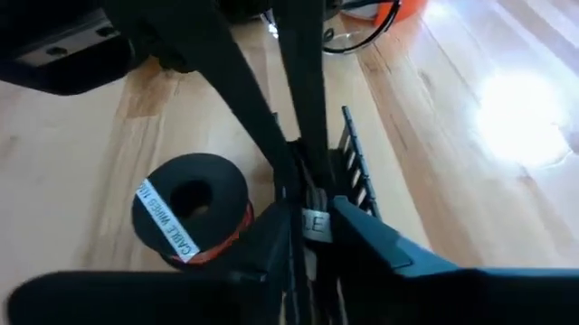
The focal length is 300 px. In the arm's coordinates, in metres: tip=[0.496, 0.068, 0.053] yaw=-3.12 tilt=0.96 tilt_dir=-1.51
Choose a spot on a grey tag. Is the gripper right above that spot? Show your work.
Grey tag: pixel (311, 224)
Spot straight below the gripper: (317, 213)
Offset right in the image ≈ -0.003 m
Offset up in the image ≈ -0.006 m
Image right, in the arm's axes = (cos(yaw), sin(yaw)) = (cos(-3.12), sin(-3.12)) = (-1.000, -0.022)
Image up, in the arm's axes = (-sin(yaw), cos(yaw)) = (0.022, -1.000)
Move = offset right × image right + offset up × image up = -0.003 × (-1.000, -0.022) + (-0.006) × (0.022, -1.000) = (0.003, 0.006) m
Goal = tip + move = (0.496, 0.068) + (0.003, 0.006) = (0.499, 0.074) m
Length of the move = √(0.003² + 0.006²) = 0.007 m
Lined up (within 0.02 m)? 0.007 < 0.02, so yes
